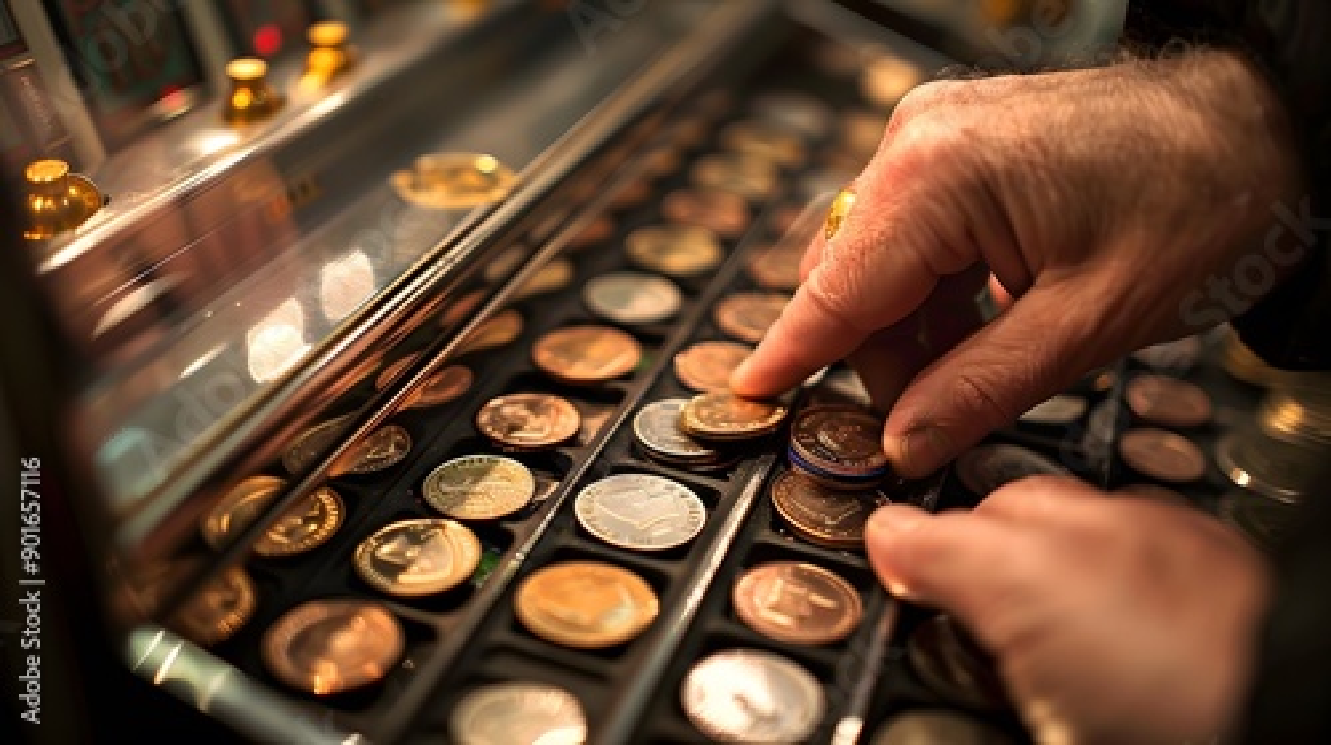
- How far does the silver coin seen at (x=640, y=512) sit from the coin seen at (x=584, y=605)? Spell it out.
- Twenty-seven millimetres.
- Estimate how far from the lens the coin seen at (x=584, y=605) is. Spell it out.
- Three hundred twenty-eight millimetres.
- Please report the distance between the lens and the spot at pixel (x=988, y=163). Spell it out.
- Three hundred forty-four millimetres.
